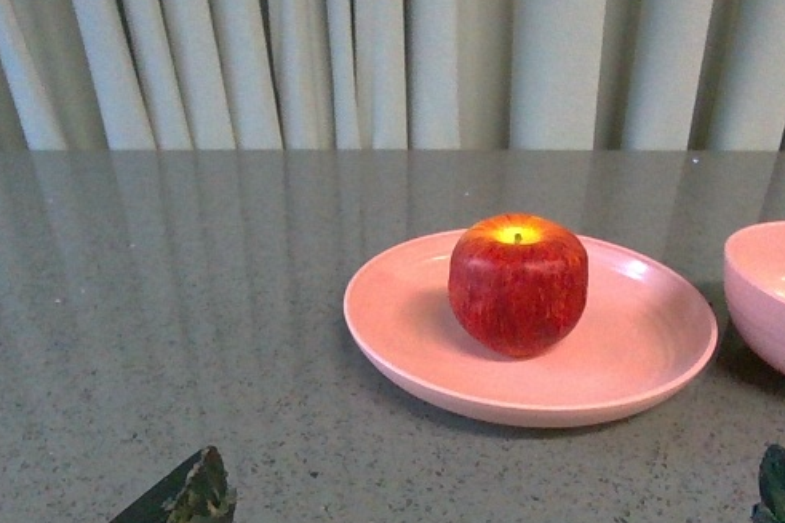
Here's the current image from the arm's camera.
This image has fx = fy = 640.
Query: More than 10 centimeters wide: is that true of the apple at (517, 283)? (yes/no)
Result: no
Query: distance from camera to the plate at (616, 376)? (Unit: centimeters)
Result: about 32.2 centimeters
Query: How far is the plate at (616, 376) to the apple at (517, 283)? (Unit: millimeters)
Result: about 74 millimeters
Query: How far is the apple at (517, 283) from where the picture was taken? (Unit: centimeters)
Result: about 29.8 centimeters
